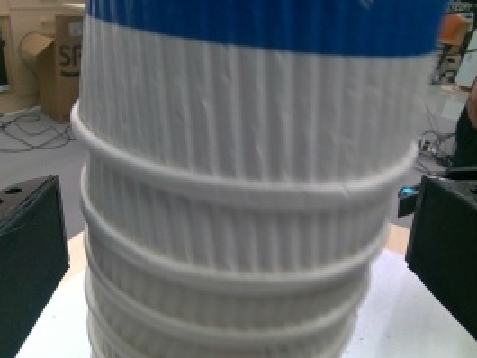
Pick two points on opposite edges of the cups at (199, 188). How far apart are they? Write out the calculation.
Actual span ≈ 6.7 cm
Edge pixels: (83, 188), (393, 188)
Span in the image = 393 - 83 = 310 px
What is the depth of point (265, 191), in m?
0.068
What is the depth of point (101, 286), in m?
0.095
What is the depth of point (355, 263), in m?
0.083
